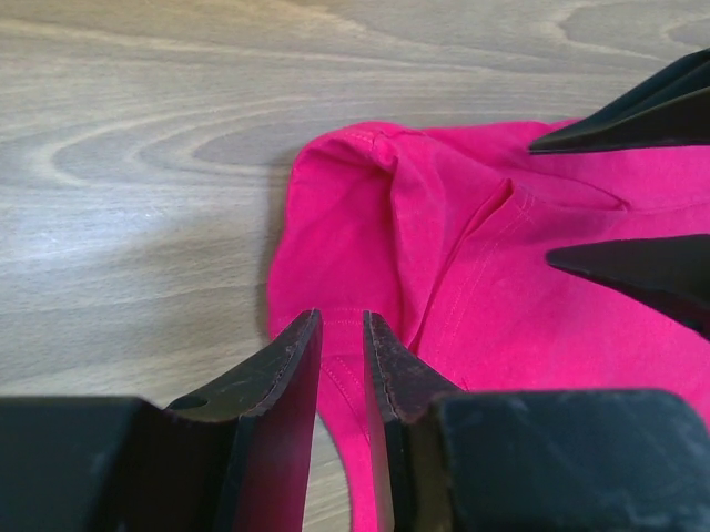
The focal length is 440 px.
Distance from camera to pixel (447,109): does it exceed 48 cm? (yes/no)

no

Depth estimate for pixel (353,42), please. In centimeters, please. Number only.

22.9

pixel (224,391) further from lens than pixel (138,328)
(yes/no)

no

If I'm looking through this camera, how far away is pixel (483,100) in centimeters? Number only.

26.2

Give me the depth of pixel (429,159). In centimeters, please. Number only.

21.1

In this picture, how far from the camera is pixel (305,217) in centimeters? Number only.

21.5

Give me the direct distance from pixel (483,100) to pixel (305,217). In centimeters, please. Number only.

13.6

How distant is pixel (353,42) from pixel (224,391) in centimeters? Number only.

20.8

